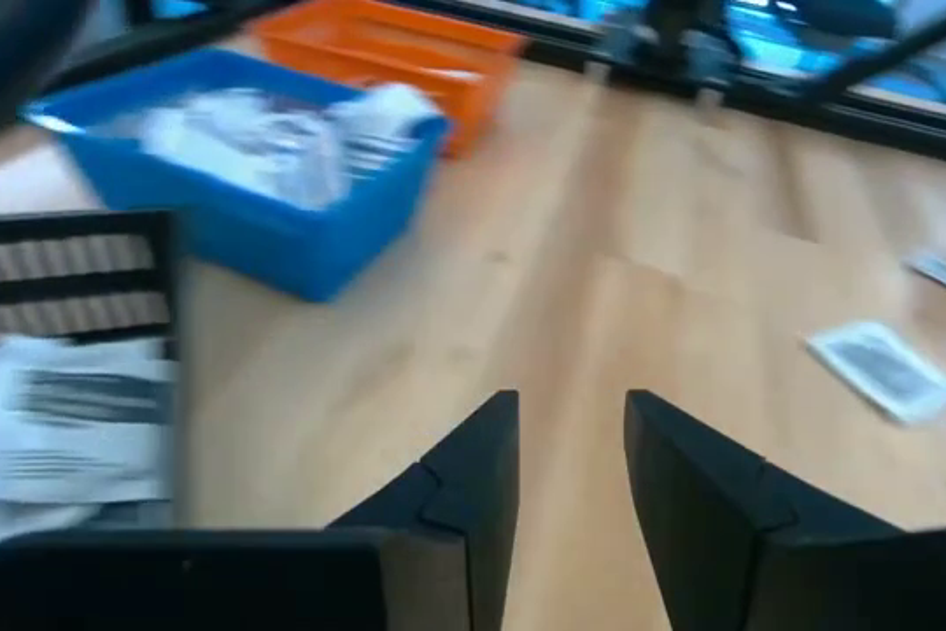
finger-to-white packet at 903,384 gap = 253 millimeters
